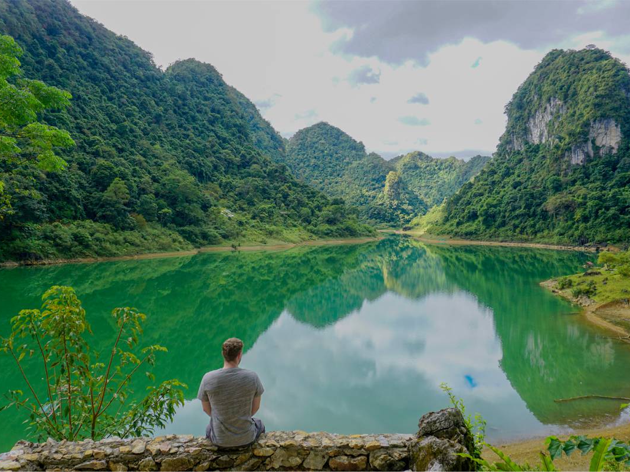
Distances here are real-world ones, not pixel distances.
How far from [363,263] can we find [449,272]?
32.0ft

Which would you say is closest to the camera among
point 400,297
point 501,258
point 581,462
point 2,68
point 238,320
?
point 2,68

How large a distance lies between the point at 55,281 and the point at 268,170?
170 ft

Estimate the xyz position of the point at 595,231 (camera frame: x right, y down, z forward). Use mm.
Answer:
(35788, -531, 47608)

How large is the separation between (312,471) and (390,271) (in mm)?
31156

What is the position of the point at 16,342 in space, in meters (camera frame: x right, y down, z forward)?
(-8.71, 3.12, 10.57)

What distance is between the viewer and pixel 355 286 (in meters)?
26.8

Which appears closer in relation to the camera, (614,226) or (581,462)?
(581,462)

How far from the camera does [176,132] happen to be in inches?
2507

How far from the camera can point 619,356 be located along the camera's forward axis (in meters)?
11.5

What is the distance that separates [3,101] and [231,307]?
50.3 ft

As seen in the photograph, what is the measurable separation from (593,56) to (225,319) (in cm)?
8592

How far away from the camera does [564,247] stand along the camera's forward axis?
50669 mm

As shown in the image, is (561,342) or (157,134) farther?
(157,134)

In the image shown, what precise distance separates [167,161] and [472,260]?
1643 inches

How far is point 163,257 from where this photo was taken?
35.2 m

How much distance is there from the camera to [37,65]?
46.1 metres

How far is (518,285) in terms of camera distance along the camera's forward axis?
80.2ft

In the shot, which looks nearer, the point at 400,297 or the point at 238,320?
the point at 238,320

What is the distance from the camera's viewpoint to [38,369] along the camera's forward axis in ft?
29.3

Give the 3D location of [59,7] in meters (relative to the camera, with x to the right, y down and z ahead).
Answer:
(-40.71, -36.31, 57.69)

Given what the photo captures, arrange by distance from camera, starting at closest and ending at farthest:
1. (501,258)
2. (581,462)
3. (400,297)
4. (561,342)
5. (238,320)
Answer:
(581,462)
(561,342)
(238,320)
(400,297)
(501,258)

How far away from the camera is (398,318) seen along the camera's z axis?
17121 millimetres
